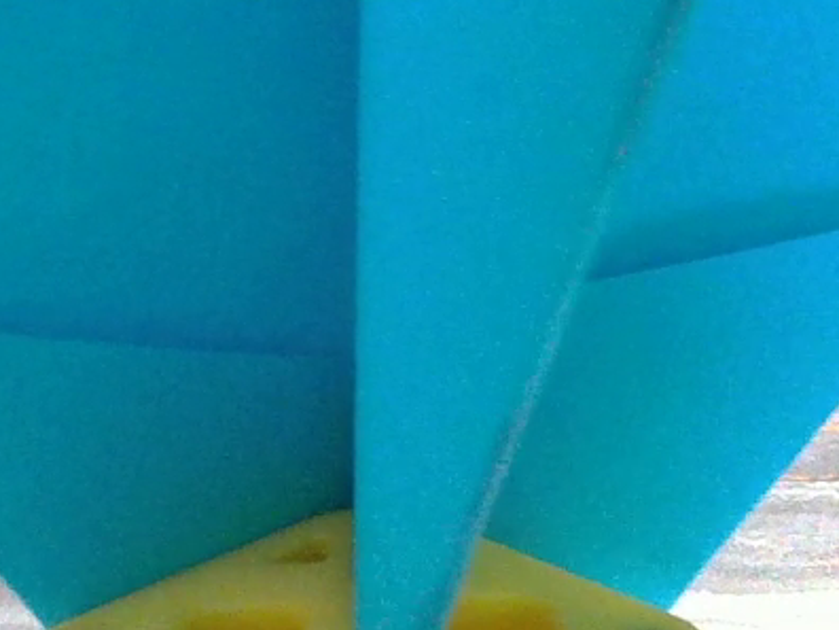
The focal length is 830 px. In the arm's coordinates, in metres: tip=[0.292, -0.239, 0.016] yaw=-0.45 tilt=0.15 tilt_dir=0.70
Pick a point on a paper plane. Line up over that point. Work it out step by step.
Paper plane: at (85, 113)
Going straight down, the gripper lands at: (359, 541)
Offset right in the image ≈ -0.022 m
Offset up in the image ≈ 0.052 m
Image right, in the arm's axes = (cos(yaw), sin(yaw)) = (cos(-0.45), sin(-0.45)) = (0.900, -0.435)
Image up, in the arm's axes = (-sin(yaw), cos(yaw)) = (0.435, 0.900)
Move = offset right · image right + offset up · image up = -0.022 · (0.900, -0.435) + 0.052 · (0.435, 0.900) = (0.003, 0.056) m
Goal = tip + move = (0.292, -0.239) + (0.003, 0.056) = (0.295, -0.183) m
Distance to move = √(0.003² + 0.056²) = 0.056 m
Lined up before the move (within 0.02 m)? 0.056 ≥ 0.02, so no
